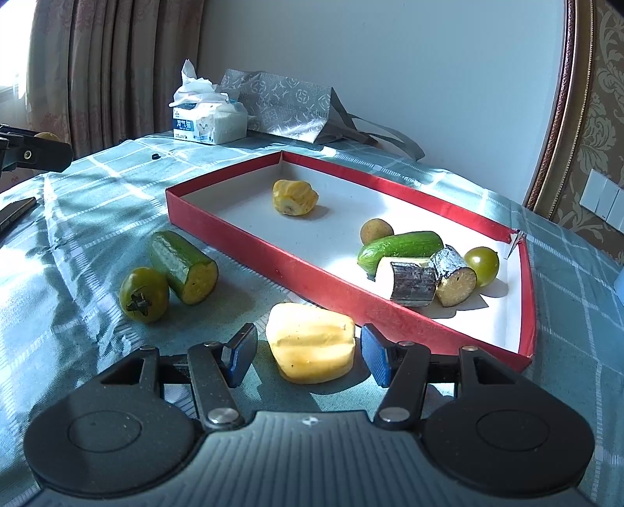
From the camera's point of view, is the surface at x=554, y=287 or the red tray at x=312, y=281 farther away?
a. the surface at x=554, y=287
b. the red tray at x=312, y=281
a
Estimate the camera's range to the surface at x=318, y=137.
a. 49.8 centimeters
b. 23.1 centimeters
a
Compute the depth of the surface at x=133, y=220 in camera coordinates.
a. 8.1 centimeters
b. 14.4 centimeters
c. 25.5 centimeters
c
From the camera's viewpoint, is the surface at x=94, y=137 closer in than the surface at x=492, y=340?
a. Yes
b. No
b
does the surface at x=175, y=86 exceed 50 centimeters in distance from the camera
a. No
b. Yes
b
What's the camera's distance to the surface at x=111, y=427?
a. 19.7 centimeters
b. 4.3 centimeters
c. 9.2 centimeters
b
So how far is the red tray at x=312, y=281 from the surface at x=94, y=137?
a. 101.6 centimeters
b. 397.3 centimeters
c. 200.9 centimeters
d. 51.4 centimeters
a
